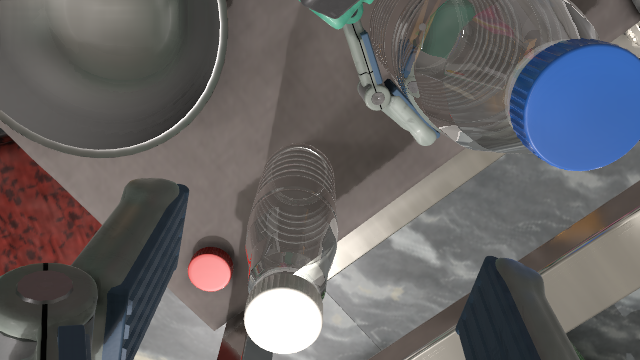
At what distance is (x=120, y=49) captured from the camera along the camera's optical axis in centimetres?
48.2

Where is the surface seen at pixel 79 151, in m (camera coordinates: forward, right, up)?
(0.436, -0.188, 0.022)

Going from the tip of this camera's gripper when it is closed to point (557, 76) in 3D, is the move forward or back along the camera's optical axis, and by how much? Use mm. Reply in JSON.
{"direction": "forward", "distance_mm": 52}

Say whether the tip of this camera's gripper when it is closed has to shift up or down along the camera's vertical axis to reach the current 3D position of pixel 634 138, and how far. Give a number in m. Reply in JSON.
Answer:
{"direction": "up", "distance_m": 0.037}

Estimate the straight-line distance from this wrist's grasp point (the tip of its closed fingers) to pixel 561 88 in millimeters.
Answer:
106

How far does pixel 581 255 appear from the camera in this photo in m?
0.324

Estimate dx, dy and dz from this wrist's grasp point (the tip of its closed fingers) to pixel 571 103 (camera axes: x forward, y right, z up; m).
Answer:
(0.055, 0.080, 0.048)

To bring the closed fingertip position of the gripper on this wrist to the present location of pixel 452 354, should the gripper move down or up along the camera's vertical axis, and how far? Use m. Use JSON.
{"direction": "down", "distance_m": 0.086}

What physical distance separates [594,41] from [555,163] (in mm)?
41

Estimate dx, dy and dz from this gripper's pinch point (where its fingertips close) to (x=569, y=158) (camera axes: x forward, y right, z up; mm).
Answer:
(62, 82, 30)

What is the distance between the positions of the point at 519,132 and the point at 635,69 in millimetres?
40

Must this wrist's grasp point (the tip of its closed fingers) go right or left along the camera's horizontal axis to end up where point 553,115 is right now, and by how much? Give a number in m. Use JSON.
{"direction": "right", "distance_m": 0.074}

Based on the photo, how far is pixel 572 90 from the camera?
17.9 centimetres

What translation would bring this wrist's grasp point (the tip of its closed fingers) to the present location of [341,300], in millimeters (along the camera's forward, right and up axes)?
(933, 39, -206)

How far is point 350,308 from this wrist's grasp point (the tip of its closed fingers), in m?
0.967

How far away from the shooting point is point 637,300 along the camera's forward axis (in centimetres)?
105.8

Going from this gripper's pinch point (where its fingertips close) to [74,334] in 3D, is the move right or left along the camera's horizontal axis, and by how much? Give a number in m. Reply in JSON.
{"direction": "left", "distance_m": 0.036}

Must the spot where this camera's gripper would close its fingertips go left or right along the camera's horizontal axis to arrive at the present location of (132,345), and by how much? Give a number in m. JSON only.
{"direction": "left", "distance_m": 0.035}

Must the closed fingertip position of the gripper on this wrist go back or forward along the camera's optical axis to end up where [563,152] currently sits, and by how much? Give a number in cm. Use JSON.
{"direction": "forward", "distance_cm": 6.1}

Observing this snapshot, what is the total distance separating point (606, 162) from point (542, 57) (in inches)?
1.63
